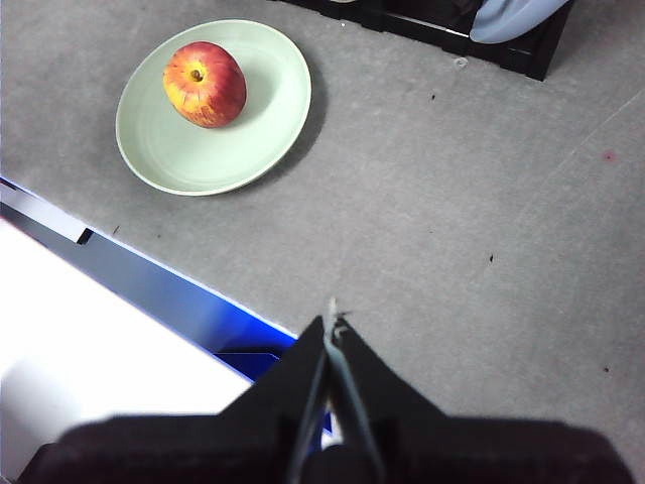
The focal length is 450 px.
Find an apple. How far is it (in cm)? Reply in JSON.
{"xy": [205, 84], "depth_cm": 40.3}
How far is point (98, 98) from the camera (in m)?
0.504
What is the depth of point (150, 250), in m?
0.431
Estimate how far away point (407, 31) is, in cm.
45.5
